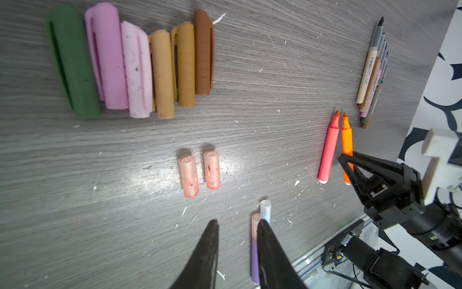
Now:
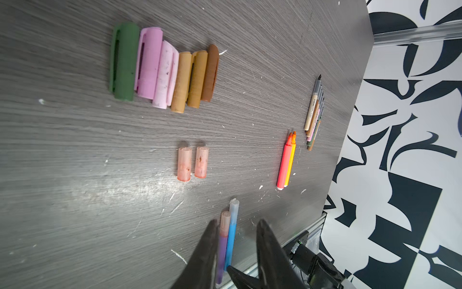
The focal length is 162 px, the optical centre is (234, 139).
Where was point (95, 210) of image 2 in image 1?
[97, 237]
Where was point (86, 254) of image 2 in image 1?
[102, 277]
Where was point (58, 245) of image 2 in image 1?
[69, 273]
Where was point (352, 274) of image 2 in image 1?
[427, 269]
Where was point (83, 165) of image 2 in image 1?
[69, 197]
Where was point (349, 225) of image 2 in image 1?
hidden
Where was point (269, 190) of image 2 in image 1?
[308, 185]
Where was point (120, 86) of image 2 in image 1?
[77, 101]
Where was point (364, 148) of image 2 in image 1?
[453, 112]
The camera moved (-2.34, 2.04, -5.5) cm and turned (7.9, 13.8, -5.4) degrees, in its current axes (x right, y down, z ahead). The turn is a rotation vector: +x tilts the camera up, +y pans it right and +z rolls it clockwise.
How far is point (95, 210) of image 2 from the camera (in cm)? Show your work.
Match in image 1: (97, 237)
Lens distortion: small, but non-square pixels can throw off triangulation
Estimated depth ≈ 14.8 cm
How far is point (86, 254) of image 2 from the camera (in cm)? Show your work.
Match in image 1: (102, 277)
Lens distortion: small, but non-square pixels can throw off triangulation
Estimated depth ≈ 15.2 cm
